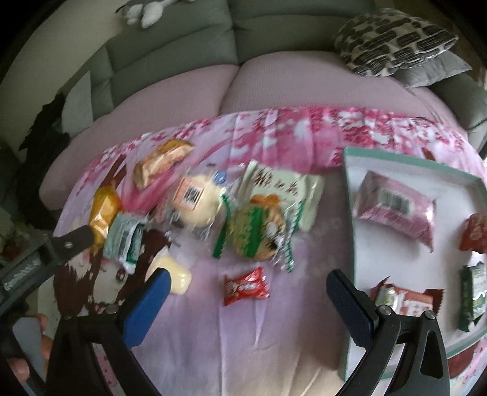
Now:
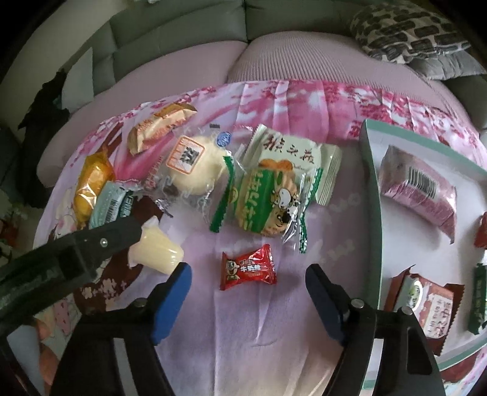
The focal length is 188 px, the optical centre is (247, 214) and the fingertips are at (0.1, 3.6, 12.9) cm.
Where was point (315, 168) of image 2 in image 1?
[298, 201]
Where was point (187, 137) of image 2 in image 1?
[189, 178]
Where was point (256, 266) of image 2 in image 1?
[251, 284]
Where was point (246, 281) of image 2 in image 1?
[244, 297]
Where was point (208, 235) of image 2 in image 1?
[211, 261]
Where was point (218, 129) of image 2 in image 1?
[215, 168]
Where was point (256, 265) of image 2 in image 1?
[252, 284]
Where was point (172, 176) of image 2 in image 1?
[178, 213]
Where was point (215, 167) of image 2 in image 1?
[214, 203]
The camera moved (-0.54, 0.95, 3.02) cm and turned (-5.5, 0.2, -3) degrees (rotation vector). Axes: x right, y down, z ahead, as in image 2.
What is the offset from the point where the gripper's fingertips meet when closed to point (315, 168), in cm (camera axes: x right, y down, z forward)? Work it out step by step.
Match in image 1: (298, 201)
Lens distortion: too large to triangulate
Depth ≈ 14.8 cm
Right of the camera ≈ 5.8 cm
Down from the camera ≈ -3.9 cm
From the fingertips = (right, down, depth) - fingertips = (5.8, -3.9, 14.8) - (0.1, 3.6, 12.9) = (5.7, -7.5, 1.9) cm
If I closed now, would that point be between the fingertips? no
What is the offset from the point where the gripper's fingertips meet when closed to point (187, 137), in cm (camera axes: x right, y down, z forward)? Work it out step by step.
Match in image 1: (189, 178)
Lens distortion: too large to triangulate
Depth ≈ 14.8 cm
Right of the camera ≈ -5.2 cm
Down from the camera ≈ -6.7 cm
From the fingertips = (right, down, depth) - fingertips = (-5.2, -6.7, 14.8) - (0.1, 3.6, 12.9) = (-5.3, -10.3, 1.9) cm
If I closed now, would that point be between the fingertips? no
